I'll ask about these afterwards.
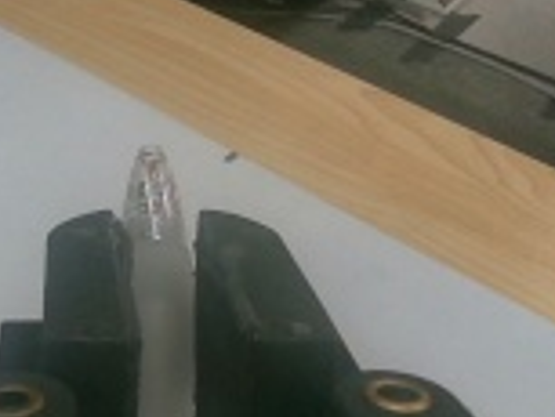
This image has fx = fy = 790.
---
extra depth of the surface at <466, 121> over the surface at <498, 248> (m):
1.153
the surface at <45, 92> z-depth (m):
0.353
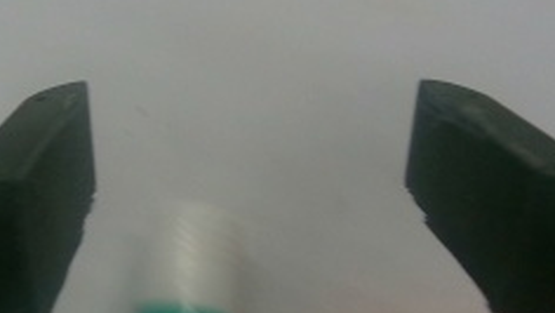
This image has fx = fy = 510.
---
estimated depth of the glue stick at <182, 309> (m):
0.119
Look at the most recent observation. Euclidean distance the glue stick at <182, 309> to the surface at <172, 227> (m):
0.021
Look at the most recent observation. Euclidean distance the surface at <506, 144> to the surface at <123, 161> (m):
0.117
